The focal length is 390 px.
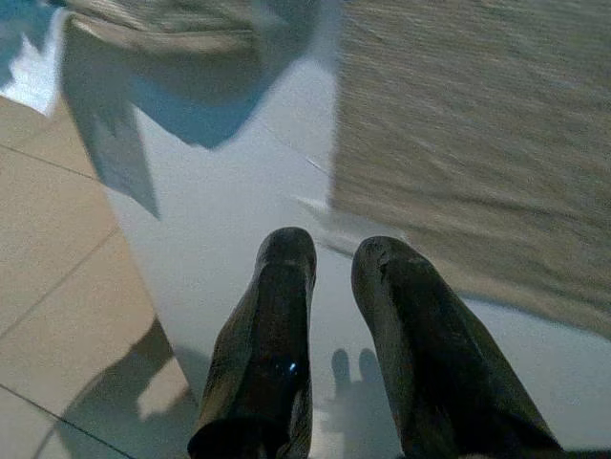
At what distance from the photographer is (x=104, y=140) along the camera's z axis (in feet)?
0.897

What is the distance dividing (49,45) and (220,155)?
0.317 ft

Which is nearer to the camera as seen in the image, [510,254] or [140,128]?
[510,254]

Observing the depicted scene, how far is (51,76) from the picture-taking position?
7.50 inches

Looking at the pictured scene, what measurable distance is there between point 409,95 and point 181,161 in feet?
0.526

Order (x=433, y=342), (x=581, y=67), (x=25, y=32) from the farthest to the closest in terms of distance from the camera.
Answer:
(x=25, y=32), (x=581, y=67), (x=433, y=342)

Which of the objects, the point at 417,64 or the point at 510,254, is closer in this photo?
the point at 417,64

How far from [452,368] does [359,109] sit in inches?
4.77

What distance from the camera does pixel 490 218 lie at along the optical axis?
166 mm

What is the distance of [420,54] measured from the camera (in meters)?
0.132

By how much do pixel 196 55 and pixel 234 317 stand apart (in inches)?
6.25

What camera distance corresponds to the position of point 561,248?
0.160 metres

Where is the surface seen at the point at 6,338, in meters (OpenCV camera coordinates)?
(-0.604, 0.224, 0.771)

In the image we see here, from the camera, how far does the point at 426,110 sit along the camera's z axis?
145 mm

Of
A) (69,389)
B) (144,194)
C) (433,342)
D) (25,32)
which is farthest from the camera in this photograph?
(69,389)

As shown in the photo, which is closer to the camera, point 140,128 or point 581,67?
point 581,67

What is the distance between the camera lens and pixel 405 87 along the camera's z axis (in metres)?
0.142

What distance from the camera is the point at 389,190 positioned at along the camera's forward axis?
181 mm

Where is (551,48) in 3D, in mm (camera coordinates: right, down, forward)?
(73, -54, 115)

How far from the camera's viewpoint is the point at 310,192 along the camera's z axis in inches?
8.46

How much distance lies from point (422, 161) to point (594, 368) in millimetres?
153

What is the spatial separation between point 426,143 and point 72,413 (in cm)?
79.8

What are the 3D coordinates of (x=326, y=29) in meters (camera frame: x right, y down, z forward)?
(0.007, -0.076, 0.147)
